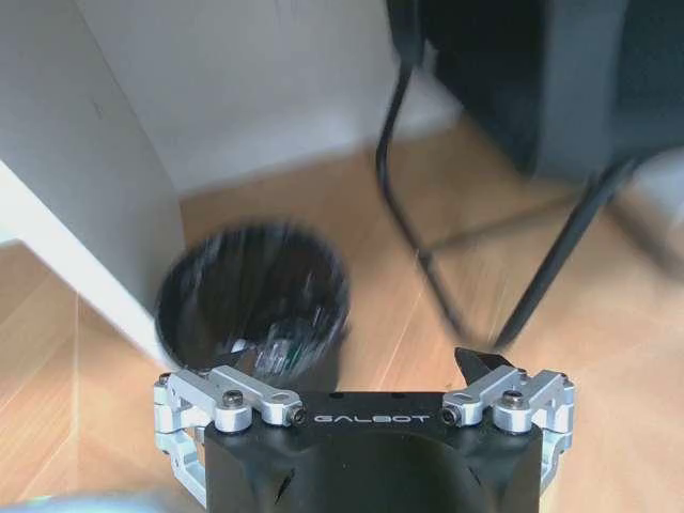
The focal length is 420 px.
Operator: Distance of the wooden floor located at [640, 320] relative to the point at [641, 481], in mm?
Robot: 286 mm
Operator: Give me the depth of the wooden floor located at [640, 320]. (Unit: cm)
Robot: 75.7 cm
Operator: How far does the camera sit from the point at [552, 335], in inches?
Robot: 29.5 in
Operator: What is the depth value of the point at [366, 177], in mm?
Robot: 1016 mm
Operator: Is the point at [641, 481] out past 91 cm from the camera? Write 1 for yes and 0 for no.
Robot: 0
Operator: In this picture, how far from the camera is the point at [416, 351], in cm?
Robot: 74.7 cm
